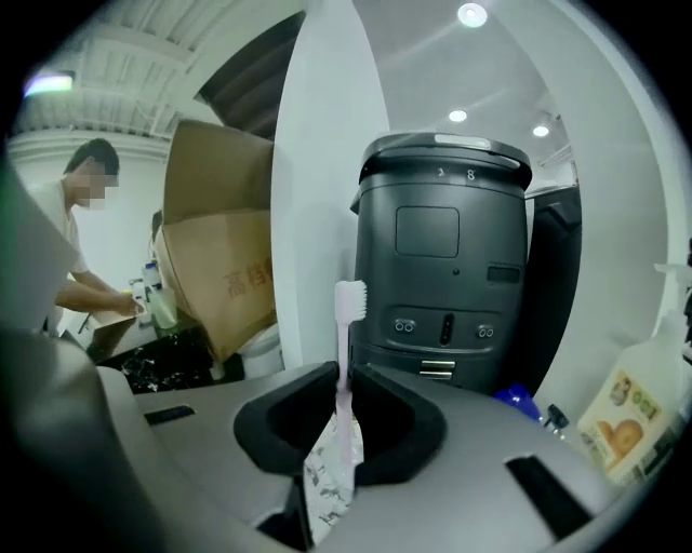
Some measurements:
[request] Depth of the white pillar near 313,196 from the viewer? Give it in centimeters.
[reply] about 50.5 cm
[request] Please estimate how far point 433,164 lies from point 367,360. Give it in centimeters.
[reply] about 59.9 cm
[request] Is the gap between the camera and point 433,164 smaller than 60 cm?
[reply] yes
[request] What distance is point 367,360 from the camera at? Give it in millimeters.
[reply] about 489 mm
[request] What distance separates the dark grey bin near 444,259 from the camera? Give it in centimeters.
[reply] about 37.3 cm
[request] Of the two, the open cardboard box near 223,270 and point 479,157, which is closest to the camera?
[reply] point 479,157
